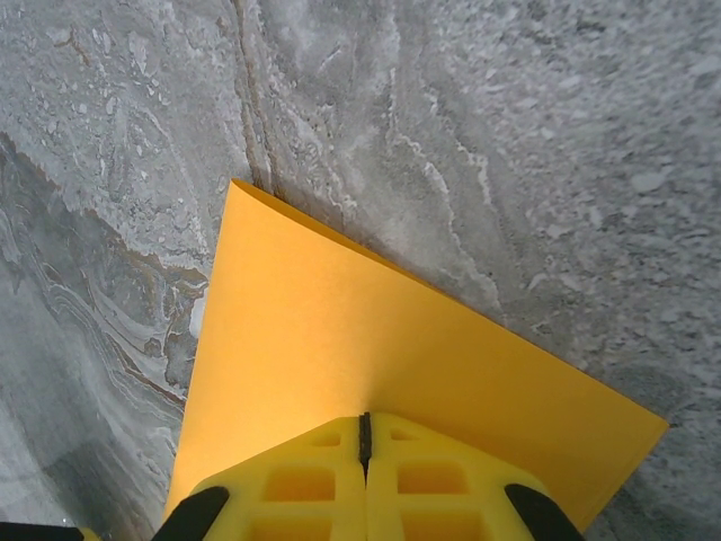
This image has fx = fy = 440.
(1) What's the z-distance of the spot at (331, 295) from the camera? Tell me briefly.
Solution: Estimated at 9.0 cm.
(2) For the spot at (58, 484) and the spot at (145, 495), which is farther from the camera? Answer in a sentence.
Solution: I'd go with the spot at (58, 484).
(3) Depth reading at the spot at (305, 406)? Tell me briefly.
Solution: Approximately 10.1 cm.
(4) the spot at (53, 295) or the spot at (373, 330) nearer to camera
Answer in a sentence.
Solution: That's the spot at (373, 330).
